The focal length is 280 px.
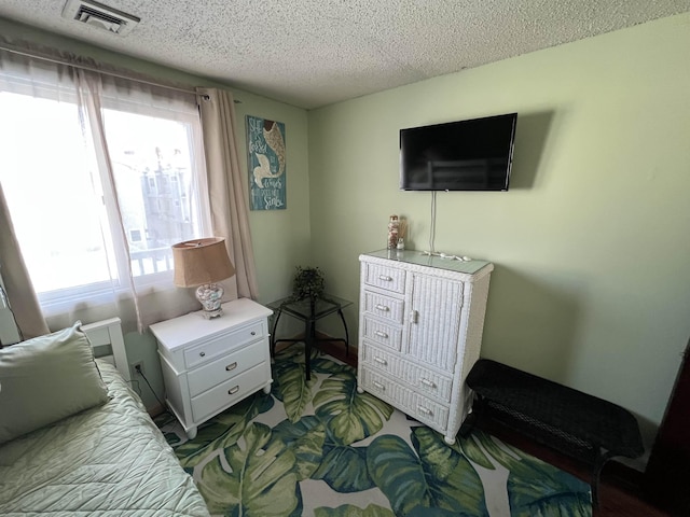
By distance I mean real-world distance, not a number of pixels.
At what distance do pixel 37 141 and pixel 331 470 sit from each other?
7.69 ft

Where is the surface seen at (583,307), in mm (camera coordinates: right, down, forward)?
(1359, 279, 1601)

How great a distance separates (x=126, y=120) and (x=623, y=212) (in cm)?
280

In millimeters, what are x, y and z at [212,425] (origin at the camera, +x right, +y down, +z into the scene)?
(-890, 1129, 1895)

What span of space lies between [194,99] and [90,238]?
111 centimetres

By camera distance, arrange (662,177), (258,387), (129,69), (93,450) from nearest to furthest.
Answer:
(93,450), (662,177), (129,69), (258,387)

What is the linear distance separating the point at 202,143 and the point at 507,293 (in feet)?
7.58

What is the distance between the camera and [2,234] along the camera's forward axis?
4.29 ft

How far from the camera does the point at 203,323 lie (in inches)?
74.5

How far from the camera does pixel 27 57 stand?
1.35 meters

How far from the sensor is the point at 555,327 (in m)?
1.70

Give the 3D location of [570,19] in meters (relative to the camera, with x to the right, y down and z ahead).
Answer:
(1.02, -1.08, 1.27)

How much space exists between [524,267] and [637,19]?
49.4 inches

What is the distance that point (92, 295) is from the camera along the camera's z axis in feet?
5.44

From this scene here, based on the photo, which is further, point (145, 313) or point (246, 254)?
point (246, 254)

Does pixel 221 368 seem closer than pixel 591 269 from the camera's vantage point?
No

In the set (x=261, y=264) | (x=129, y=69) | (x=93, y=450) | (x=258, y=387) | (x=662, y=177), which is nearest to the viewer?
(x=93, y=450)

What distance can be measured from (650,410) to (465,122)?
1.87 m

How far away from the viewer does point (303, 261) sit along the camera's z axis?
2.95m

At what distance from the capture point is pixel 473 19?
50.0 inches

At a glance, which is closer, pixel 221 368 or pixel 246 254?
pixel 221 368

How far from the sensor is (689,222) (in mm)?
1296

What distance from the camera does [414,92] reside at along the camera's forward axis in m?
2.04
